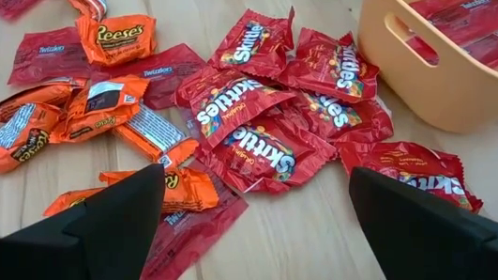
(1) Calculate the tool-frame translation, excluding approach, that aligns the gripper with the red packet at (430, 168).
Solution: right by 12.1 cm, down by 4.3 cm
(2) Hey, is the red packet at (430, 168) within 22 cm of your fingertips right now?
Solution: yep
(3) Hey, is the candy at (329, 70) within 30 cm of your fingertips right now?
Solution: yep
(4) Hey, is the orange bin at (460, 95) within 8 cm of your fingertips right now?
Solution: nope
